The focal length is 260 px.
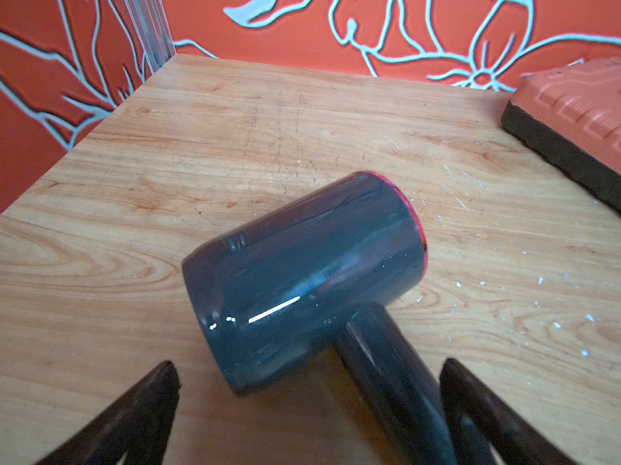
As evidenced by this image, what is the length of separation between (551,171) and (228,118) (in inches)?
13.87

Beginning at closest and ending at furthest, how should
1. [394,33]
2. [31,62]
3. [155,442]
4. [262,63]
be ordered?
[155,442], [31,62], [394,33], [262,63]

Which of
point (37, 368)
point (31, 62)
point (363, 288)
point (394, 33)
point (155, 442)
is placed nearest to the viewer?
point (155, 442)

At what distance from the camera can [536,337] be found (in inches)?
6.75

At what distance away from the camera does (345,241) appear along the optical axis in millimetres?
120

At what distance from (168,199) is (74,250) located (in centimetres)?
7.3

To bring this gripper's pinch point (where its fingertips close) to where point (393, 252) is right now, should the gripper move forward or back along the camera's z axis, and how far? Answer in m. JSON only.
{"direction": "forward", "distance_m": 0.028}

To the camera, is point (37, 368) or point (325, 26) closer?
point (37, 368)

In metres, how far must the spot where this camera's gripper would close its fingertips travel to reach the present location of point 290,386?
0.061

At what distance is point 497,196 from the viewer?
24.6 centimetres

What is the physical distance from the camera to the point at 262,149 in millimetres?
268

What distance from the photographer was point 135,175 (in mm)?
237

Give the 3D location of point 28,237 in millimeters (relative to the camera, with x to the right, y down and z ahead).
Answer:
(-213, 3, 193)

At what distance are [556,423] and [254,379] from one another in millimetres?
165

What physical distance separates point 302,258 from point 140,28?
439 mm

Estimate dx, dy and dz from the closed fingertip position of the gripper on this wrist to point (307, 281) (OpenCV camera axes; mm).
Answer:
(0, -28, 14)

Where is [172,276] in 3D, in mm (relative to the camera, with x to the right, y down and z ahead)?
(-96, 28, 181)

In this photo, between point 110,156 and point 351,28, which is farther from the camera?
point 351,28

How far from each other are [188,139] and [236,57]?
0.710 feet

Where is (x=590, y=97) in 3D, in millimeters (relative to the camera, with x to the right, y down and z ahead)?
(268, -122, 250)

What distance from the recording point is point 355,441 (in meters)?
0.135

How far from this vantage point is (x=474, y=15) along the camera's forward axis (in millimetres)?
338

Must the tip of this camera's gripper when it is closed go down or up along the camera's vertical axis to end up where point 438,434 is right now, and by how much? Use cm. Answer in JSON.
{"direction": "down", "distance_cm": 1.8}

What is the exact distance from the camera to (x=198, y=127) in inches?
11.27

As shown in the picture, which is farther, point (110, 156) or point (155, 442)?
point (110, 156)

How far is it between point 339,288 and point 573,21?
0.477 meters

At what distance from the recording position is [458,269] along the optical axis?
0.648 feet
